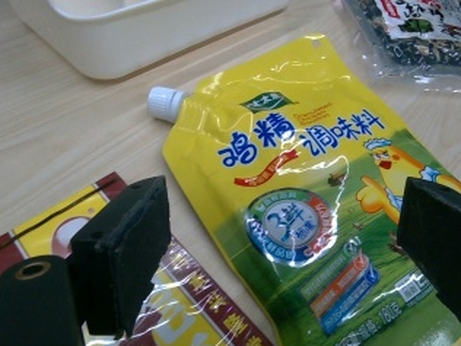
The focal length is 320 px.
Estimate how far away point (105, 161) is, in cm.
18.4
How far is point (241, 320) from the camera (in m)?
0.116
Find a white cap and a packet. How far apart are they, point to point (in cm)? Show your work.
White cap: at (165, 98), depth ≈ 19.3 cm
Packet: at (293, 155), depth ≈ 17.5 cm
Gap in the image plane ≈ 8.4 cm
Depth gap = 19.3 - 17.5 = 1.8 cm
Distance = √(gap in the image plane² + depth gap²) = √(8.4² + 1.8²) = 8.6 cm
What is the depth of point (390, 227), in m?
0.150
